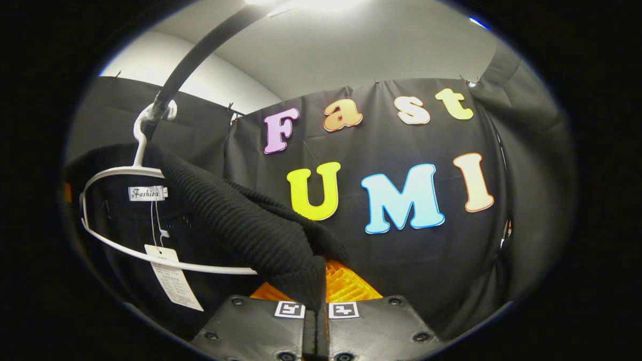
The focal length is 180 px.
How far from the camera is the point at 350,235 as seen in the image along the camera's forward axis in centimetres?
71.4

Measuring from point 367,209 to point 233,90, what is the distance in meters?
2.72

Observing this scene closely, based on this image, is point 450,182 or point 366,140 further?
point 366,140

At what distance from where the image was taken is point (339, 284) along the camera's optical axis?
88 mm

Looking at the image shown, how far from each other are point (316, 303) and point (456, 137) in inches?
37.70

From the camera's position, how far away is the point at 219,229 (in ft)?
0.31

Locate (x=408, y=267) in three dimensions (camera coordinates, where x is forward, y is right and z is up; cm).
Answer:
(56.5, 37.7, -42.0)

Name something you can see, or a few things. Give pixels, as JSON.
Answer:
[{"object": "white hanger", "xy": [135, 255]}, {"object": "paper tag", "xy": [172, 279]}]

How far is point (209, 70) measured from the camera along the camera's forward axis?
1596 millimetres

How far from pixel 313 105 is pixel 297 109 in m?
0.12

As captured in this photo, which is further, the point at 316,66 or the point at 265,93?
the point at 265,93

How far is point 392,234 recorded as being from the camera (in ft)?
2.12

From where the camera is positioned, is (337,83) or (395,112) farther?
(337,83)

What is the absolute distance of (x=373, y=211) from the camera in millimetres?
709

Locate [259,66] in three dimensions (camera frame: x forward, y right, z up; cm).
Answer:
(195.4, -95.0, 203.8)

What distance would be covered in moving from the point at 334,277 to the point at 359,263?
0.67m

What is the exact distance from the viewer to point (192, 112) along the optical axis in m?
0.98

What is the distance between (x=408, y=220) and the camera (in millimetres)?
638
